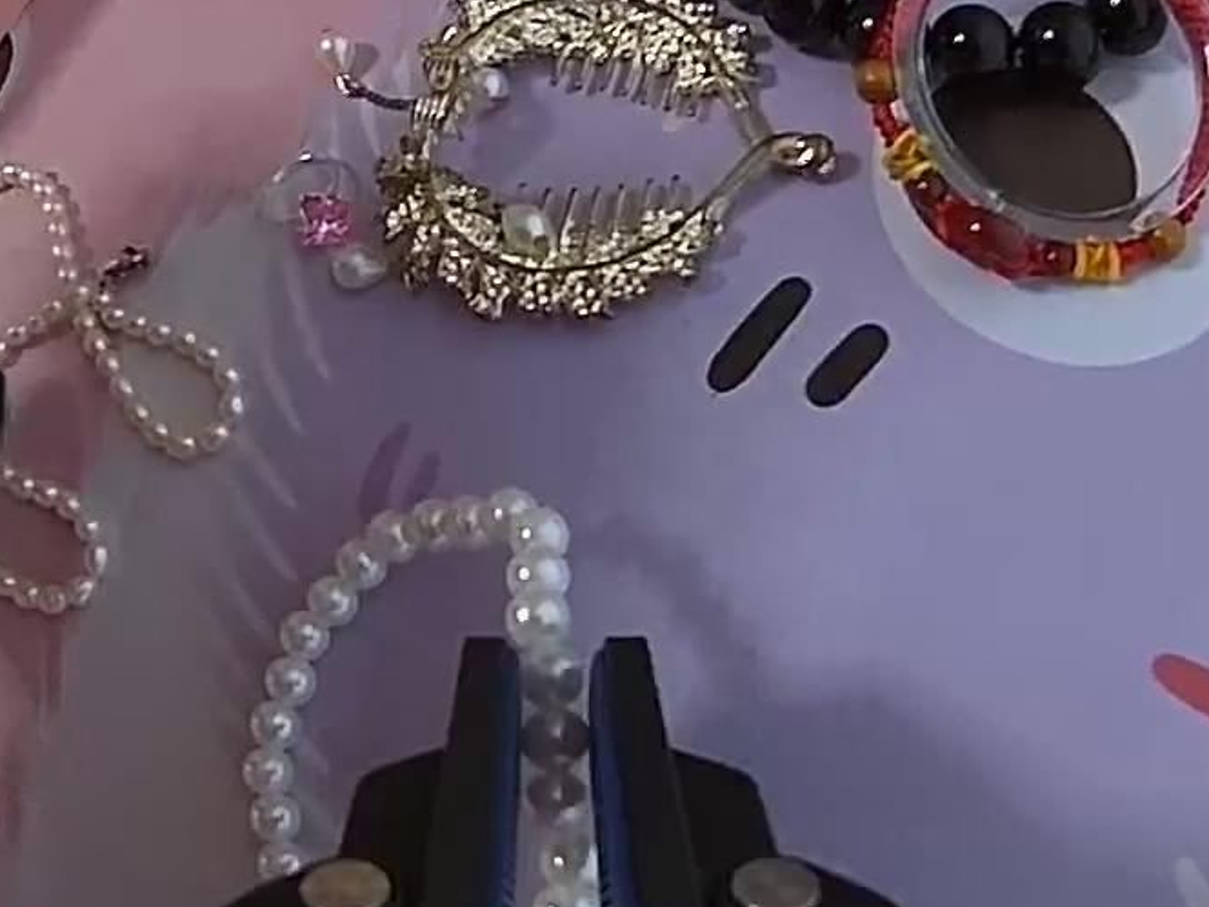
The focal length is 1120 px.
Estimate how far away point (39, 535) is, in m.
0.191
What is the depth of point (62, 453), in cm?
19.6
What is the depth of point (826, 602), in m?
0.152
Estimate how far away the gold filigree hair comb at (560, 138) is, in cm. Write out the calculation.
Actual size ≈ 6.9 cm
Edges: (382, 209), (754, 62)
Apparent size = √((754 - 382)² + (209 - 62)²) = 400 px
Depth = focal length · actual size / apparent size = 1120 · 6.9 / 400 = 19.3 cm
